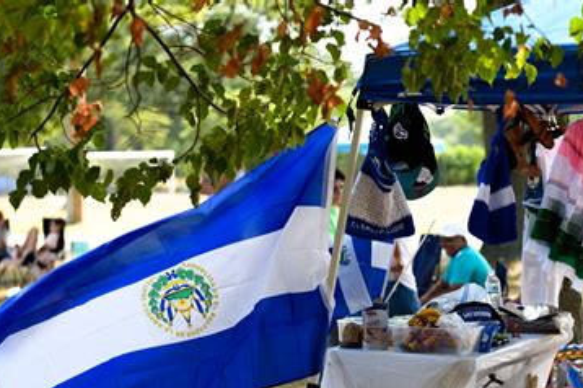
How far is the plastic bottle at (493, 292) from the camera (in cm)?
1022.7
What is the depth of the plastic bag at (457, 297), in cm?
965.9
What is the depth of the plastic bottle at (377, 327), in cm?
824.4
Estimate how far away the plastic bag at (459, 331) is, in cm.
814.0
